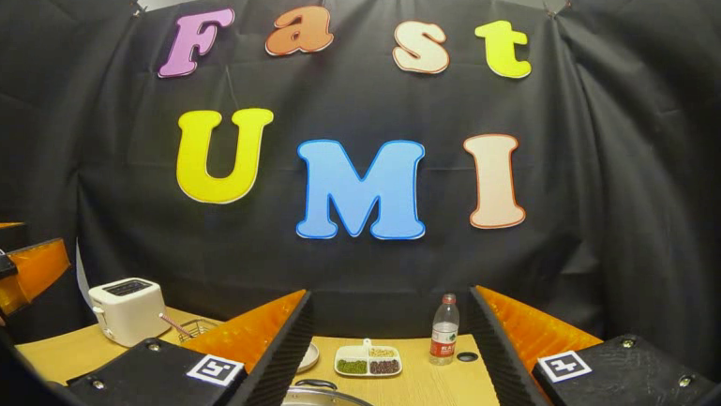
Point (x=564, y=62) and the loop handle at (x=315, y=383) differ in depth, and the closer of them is the loop handle at (x=315, y=383).
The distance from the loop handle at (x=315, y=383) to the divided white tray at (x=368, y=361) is 150 millimetres.
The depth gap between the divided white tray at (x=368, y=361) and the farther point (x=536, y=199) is 120 millimetres.
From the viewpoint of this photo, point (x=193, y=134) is 835 millimetres away.
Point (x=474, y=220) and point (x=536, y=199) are 208 millimetres apart.
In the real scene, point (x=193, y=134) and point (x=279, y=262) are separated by 522 millimetres, point to point.
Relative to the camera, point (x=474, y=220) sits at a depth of 786 millimetres.
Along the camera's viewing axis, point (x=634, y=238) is 543 millimetres out.
